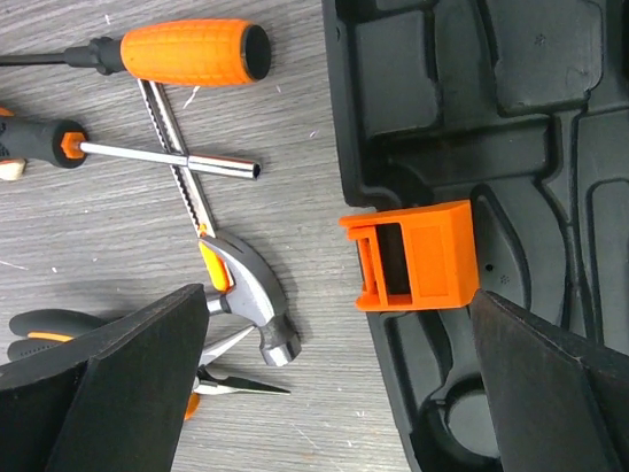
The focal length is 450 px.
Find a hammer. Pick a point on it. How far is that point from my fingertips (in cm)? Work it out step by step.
Where the fingertips would meet: pixel (337, 296), depth ≈ 14.9 cm
Hammer: pixel (256, 298), depth ≈ 21.8 cm
Forward = object depth - fingertip depth = 21.8 - 14.9 = 6.9 cm
Right of the fingertips ≈ -4.0 cm
Down from the fingertips ≈ 0.9 cm
Straight-line distance = sqrt(forward^2 + right^2 + down^2) = sqrt(6.9^2 + (-4.0)^2 + 0.9^2) = 8.0 cm
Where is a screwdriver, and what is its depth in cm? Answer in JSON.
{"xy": [197, 53], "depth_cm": 17.7}
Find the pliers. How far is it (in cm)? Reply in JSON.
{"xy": [47, 329], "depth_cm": 24.3}
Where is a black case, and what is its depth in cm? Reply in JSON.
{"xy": [542, 94], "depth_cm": 14.3}
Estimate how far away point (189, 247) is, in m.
0.24
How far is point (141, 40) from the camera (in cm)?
18.6
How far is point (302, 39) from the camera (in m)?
0.19
